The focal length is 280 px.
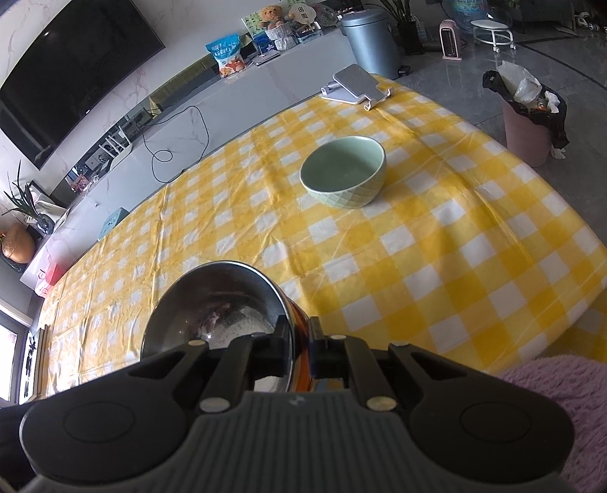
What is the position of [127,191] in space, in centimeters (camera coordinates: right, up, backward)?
(-107.0, 40.0, -151.2)

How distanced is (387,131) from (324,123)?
12.3cm

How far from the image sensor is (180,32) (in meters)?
1.146

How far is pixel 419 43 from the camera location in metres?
1.302

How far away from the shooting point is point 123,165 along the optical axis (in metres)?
1.401

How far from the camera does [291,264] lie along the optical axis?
0.318 metres

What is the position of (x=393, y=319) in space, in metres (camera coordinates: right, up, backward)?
(0.083, -0.057, -0.237)

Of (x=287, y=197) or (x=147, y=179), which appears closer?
(x=287, y=197)

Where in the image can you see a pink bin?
(529, 117)

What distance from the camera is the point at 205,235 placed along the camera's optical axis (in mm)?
414

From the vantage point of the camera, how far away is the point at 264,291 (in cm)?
16.4

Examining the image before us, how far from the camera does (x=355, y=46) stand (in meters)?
1.163

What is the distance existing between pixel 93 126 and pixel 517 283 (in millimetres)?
2099

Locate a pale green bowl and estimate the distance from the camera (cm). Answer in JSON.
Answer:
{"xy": [343, 173], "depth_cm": 33.8}

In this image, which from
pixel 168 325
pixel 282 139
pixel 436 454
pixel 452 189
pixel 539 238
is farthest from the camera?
pixel 282 139

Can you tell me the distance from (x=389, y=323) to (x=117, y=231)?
2.122 feet

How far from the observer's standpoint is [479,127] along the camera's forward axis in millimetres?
852

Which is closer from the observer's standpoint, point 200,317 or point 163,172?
point 200,317

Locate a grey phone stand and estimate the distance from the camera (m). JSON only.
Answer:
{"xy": [354, 85], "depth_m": 0.429}

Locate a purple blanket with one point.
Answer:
(561, 398)

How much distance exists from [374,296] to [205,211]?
31.8 cm
